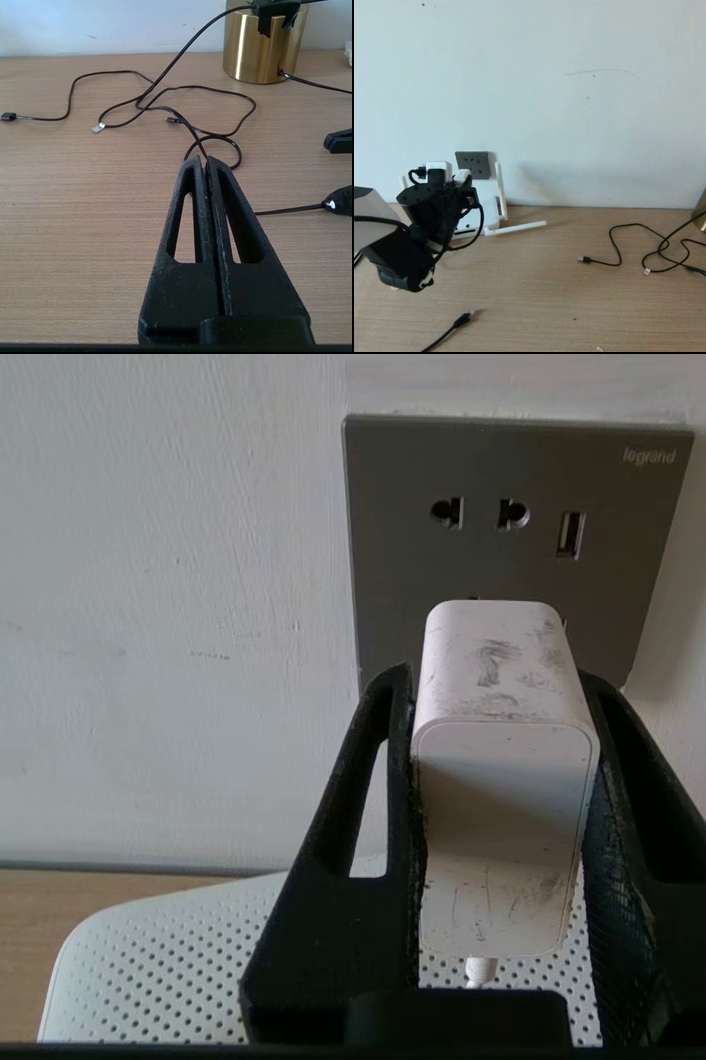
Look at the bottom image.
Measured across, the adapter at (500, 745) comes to 2.7cm.
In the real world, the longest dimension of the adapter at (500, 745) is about 6.8cm.
